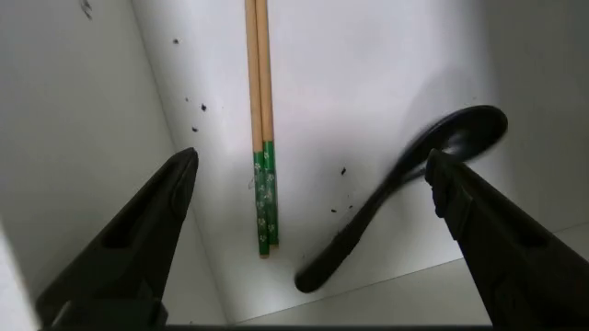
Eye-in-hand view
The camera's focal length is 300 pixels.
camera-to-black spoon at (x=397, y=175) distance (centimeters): 20.5
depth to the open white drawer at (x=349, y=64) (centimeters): 20.4
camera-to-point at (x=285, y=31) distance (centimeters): 20.1
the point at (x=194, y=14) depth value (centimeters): 20.1
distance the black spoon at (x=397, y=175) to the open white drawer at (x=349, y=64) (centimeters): 8.2
